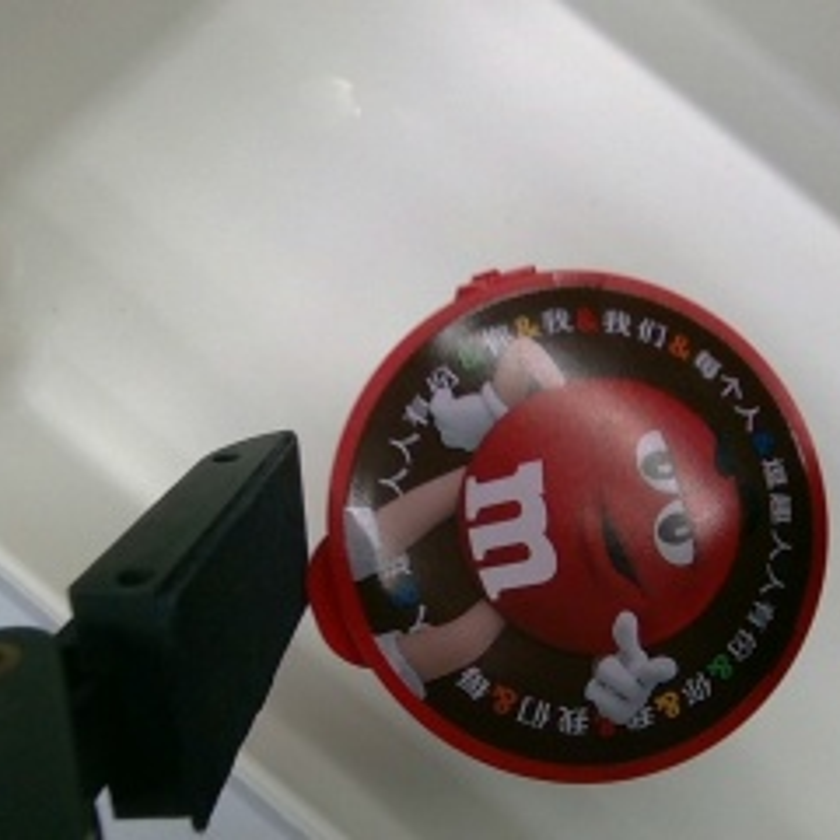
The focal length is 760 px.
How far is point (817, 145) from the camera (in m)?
0.195
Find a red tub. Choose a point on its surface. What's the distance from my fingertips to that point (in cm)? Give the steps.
Where the fingertips would meet: pixel (573, 464), depth ~ 11.2 cm
Red tub: pixel (579, 526), depth ~ 9.4 cm
Forward = object depth - fingertip depth = 9.4 - 11.2 = -1.8 cm
Right of the fingertips ~ -0.1 cm
Down from the fingertips ~ 0.7 cm
Total distance = sqrt(forward**2 + right**2 + down**2) = sqrt((-1.8)**2 + (-0.1)**2 + 0.7**2) = 1.9 cm
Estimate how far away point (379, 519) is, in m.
0.091
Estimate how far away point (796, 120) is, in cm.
19.5
